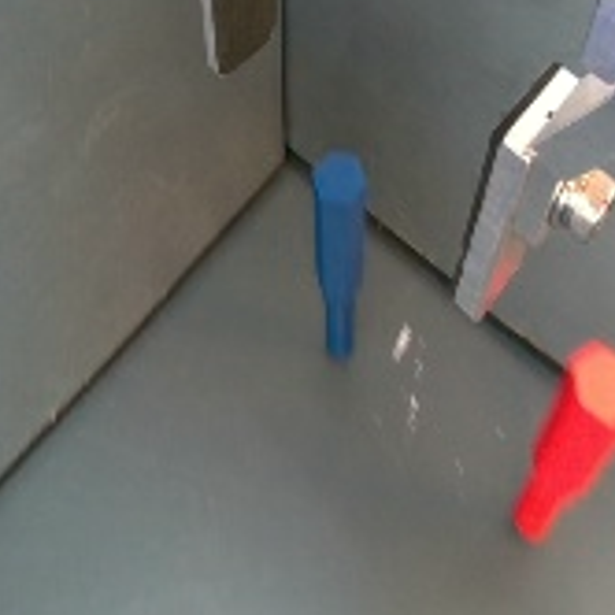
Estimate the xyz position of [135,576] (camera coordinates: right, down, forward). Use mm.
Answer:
(-80, 93, 274)

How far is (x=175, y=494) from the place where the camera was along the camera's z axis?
290mm

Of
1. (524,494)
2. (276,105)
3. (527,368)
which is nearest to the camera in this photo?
(524,494)

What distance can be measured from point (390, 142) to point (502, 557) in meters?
0.18

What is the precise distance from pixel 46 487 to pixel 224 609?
0.341ft

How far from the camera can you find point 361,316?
0.33 meters

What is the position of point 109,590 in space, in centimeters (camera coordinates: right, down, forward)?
(-9.1, 9.8, 27.2)

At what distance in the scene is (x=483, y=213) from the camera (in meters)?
0.12

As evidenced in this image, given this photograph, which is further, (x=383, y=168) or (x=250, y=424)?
(x=383, y=168)

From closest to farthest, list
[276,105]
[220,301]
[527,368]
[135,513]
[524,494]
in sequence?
[524,494]
[135,513]
[527,368]
[220,301]
[276,105]

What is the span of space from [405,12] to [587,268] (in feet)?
0.48

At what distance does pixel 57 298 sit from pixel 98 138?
0.220ft

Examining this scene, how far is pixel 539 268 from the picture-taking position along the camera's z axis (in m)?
0.30

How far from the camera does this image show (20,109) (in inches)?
11.35

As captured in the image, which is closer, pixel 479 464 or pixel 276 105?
pixel 479 464

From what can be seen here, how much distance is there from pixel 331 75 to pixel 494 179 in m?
0.26

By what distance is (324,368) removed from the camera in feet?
1.04

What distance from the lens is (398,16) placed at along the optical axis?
0.33m

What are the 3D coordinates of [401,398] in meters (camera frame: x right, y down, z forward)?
(0.050, 0.035, 0.307)

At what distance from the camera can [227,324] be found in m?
0.33

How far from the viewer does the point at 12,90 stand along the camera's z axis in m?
0.29

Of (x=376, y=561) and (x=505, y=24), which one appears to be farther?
(x=505, y=24)

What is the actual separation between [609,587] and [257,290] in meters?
0.21
